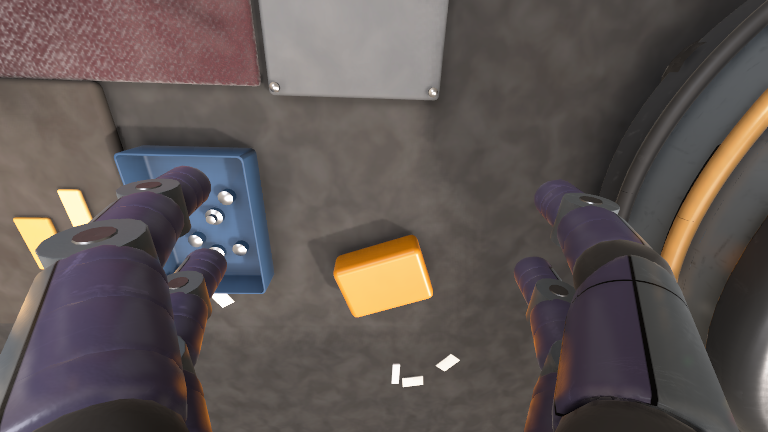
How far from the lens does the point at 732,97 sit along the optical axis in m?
0.284

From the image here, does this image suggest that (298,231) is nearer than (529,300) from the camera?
No

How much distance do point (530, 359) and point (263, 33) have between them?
2.410 ft

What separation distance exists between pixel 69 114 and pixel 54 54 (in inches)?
2.69

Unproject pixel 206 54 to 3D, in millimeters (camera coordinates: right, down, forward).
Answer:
(-215, -196, 360)

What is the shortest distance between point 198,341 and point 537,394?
0.395 ft

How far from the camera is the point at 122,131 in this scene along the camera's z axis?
406 mm

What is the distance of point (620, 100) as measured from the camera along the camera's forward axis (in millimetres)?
408

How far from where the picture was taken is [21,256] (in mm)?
464

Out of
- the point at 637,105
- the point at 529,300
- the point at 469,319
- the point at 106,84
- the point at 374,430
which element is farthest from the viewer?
the point at 374,430

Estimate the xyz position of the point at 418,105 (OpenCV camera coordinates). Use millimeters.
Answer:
(47, -150, 403)

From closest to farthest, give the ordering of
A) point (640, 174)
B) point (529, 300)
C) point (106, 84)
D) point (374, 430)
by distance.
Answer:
point (529, 300)
point (640, 174)
point (106, 84)
point (374, 430)

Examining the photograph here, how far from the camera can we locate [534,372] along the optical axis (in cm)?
63.9

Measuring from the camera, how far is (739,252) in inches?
10.21

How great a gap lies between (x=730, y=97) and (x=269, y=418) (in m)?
0.917

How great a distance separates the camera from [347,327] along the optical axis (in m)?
0.569

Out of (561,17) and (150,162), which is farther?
(150,162)

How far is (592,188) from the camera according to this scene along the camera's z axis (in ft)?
1.514

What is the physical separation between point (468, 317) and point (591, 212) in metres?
0.509

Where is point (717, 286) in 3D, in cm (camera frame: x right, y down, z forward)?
(31.3, 6.6, 27.9)

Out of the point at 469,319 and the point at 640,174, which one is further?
the point at 469,319

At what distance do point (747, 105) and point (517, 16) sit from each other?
239 mm

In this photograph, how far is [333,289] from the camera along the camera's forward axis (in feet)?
1.739
